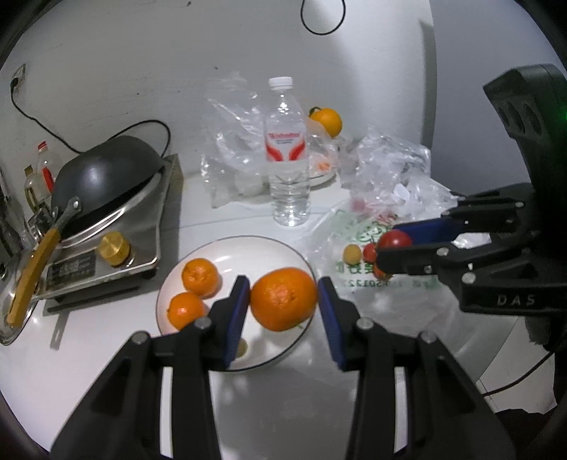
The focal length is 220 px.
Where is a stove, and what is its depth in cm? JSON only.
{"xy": [142, 206], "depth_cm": 28.5}
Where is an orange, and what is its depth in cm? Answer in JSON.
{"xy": [284, 296], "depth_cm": 10.9}
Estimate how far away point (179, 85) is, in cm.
44.0
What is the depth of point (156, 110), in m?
0.456
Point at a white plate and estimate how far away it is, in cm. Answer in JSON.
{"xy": [251, 256], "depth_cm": 27.8}
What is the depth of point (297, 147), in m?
0.276
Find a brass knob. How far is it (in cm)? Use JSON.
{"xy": [113, 248], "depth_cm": 19.2}
